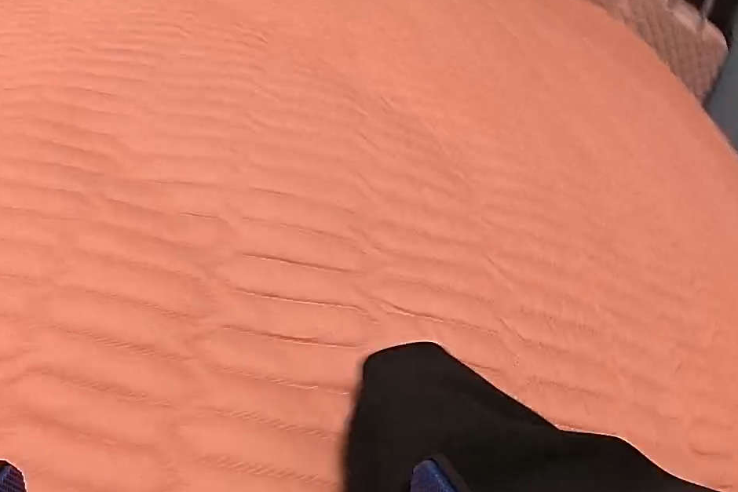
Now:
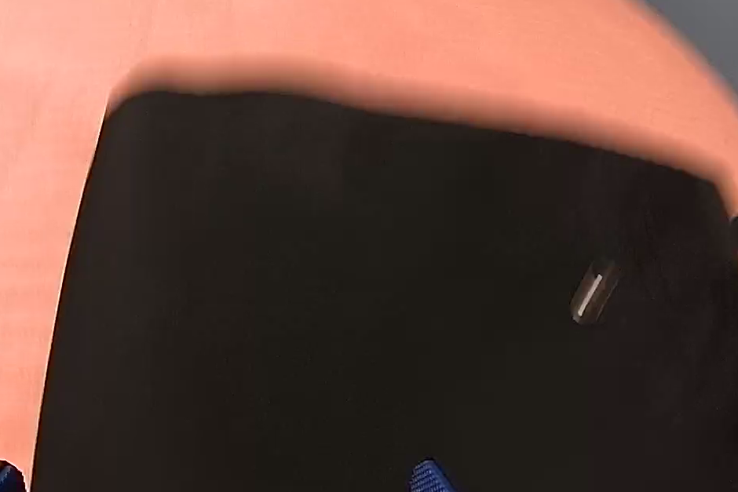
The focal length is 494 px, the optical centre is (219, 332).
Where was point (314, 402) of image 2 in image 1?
out of view
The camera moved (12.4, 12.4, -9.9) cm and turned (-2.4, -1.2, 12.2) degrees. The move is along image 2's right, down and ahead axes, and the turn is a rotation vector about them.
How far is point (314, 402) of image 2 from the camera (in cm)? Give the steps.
In image 1: out of view, so can't triangulate
Depth ≈ 15.2 cm
